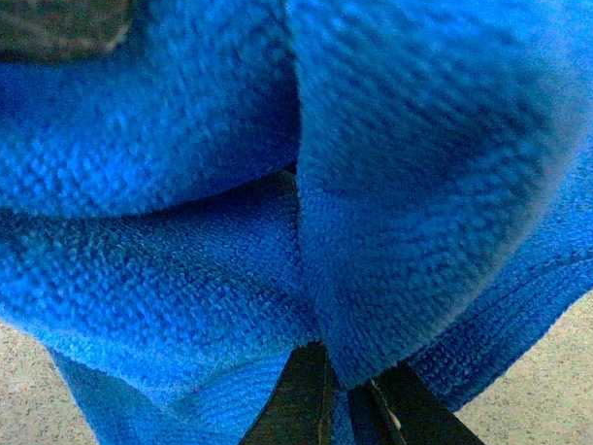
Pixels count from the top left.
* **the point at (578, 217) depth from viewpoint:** 4 inches
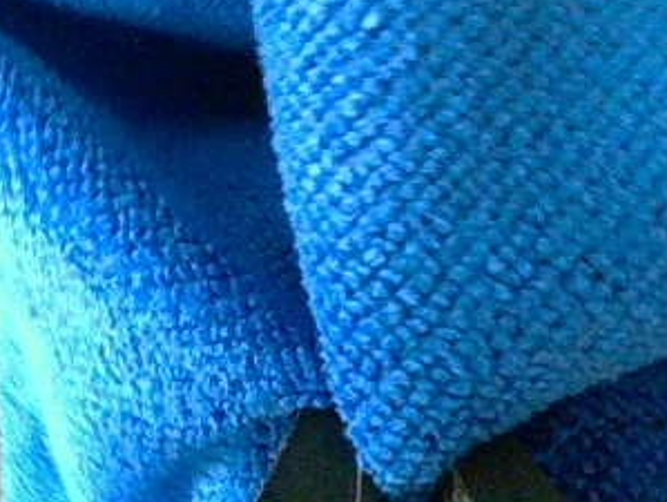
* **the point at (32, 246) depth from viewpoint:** 4 inches
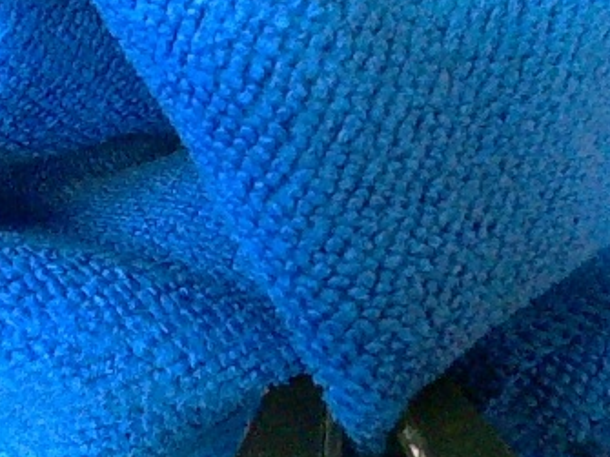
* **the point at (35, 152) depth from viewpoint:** 4 inches
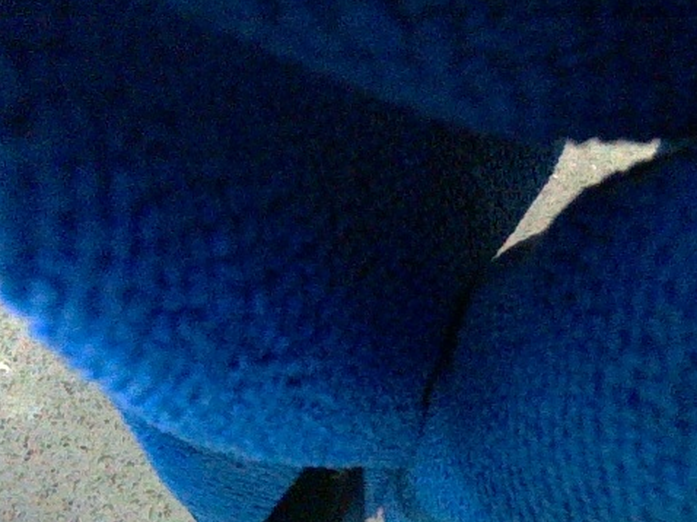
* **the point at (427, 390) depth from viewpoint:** 3 inches
